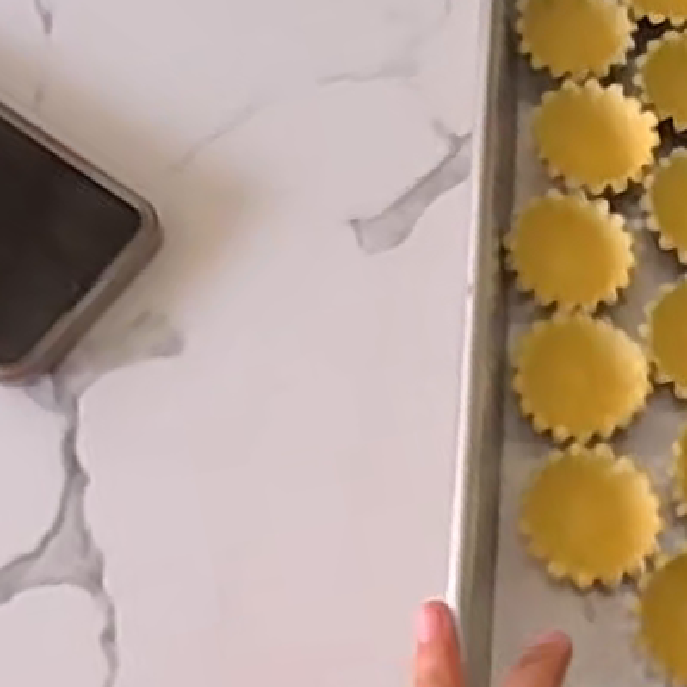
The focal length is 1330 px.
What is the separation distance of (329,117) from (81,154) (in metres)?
0.092

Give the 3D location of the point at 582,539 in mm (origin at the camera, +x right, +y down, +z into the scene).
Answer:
(77, 63, 424)

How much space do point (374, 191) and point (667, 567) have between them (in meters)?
0.170

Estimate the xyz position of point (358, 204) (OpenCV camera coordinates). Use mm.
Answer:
(6, -51, 483)

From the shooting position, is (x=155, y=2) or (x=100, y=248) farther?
(x=155, y=2)

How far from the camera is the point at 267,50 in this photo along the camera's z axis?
514 millimetres

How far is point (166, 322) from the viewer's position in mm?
471

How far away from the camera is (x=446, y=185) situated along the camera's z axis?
481 mm

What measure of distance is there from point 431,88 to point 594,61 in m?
0.063

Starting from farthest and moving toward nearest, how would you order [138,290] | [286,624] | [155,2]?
[155,2]
[138,290]
[286,624]

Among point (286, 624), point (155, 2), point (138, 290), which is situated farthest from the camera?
point (155, 2)

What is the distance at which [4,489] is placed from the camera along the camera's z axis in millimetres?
449

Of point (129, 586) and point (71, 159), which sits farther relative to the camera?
point (71, 159)

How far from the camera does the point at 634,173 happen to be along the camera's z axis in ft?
1.520

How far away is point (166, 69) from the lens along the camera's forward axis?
51.2 cm

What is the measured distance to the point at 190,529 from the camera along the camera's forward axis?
0.442 metres

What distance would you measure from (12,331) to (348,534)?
0.441ft

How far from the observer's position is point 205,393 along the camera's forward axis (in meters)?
0.461

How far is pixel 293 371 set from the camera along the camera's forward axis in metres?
0.463

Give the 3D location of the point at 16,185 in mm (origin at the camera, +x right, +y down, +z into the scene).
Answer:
(-115, -57, 478)

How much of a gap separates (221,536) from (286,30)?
0.658 ft

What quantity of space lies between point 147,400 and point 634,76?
0.688 ft
